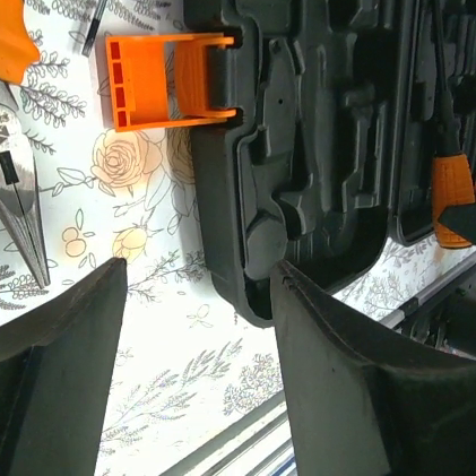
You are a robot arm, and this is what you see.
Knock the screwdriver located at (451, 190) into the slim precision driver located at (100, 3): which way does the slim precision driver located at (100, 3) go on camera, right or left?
Left.
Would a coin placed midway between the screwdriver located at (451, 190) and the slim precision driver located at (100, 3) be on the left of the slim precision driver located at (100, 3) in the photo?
No.
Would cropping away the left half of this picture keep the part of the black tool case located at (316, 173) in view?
Yes.
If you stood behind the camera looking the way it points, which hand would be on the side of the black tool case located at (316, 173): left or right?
Right.
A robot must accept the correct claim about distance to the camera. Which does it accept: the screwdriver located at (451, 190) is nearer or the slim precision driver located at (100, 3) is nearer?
The slim precision driver is nearer.
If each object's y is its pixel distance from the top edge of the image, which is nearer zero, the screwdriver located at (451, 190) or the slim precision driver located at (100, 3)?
The slim precision driver.
